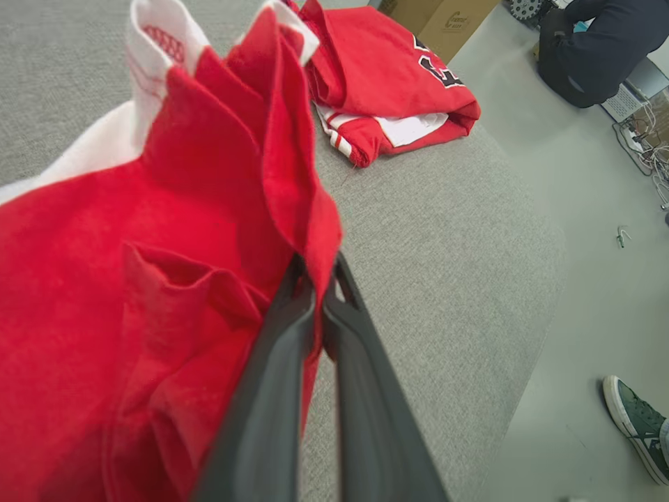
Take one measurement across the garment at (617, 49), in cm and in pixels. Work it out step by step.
Real size ~ 40.3 cm
Opposite edges: (557, 49), (656, 49)
Size in pixels = 656 - 557 = 99 px
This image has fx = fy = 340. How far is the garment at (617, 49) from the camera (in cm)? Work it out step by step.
Distance = focal length * real size / size in pixels = 340 * 40.3 / 99 = 138.4 cm
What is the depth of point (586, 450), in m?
0.636
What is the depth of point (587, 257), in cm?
101.2
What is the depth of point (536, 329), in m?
0.274
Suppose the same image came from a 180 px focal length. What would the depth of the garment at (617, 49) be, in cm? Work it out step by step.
Distance = focal length * real size / size in pixels = 180 * 40.3 / 99 = 73.3 cm
